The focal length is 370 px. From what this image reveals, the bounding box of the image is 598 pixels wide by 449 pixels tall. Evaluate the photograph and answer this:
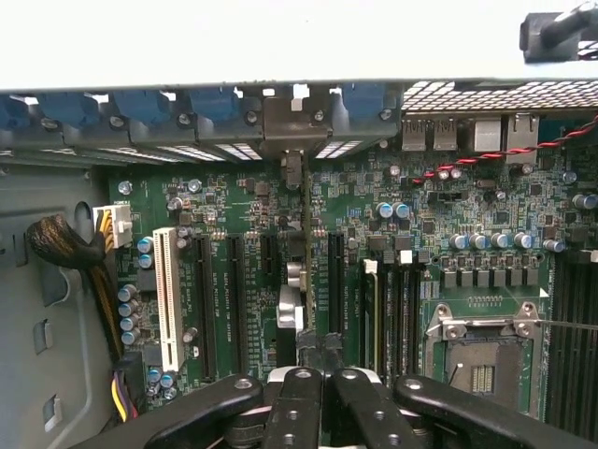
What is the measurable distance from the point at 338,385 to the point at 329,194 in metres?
0.14

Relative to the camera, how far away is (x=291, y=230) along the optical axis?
223mm

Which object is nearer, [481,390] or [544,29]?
[544,29]

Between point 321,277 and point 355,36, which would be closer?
point 355,36

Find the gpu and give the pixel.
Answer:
(305,252)

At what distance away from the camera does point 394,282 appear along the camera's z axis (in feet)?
0.75

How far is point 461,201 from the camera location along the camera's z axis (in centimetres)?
22.4

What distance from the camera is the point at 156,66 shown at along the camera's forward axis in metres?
0.07

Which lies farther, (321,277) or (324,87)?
(321,277)

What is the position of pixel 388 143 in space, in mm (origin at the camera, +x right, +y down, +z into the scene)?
(53, -50, 215)

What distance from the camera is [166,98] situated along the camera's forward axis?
10.5cm

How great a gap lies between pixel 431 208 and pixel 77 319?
0.21 m

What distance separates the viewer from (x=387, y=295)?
0.23 m

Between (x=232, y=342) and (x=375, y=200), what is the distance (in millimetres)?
126

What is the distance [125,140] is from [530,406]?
0.932 feet

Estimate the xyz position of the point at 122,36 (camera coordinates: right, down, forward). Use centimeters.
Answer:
(-3.4, -3.7, 7.0)

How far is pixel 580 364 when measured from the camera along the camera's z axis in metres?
0.24

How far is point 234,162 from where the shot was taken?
0.710 ft
